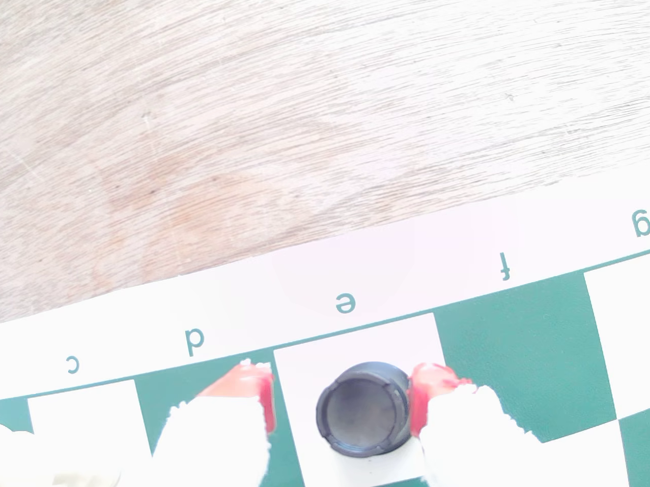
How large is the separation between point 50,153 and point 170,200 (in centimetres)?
4.7

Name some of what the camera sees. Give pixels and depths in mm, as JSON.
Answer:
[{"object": "rook", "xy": [363, 408], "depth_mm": 112}]

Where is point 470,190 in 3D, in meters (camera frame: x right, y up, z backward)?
(0.035, 0.013, -0.149)

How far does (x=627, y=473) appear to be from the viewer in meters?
0.127

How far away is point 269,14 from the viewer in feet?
0.557

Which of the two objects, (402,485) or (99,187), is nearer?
(402,485)

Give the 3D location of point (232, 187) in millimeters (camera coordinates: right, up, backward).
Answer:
(-24, 14, -158)

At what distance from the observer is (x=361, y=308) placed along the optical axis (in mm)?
146

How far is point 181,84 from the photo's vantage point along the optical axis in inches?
6.63

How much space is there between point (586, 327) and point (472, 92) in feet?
0.217

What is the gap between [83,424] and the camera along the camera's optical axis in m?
0.150

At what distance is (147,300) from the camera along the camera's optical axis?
15.4 centimetres

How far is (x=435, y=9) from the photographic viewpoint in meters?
0.163

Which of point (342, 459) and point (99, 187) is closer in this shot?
point (342, 459)

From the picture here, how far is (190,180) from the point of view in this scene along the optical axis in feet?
0.528

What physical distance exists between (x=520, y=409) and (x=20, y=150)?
0.528ft

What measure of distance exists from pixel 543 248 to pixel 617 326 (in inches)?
1.06
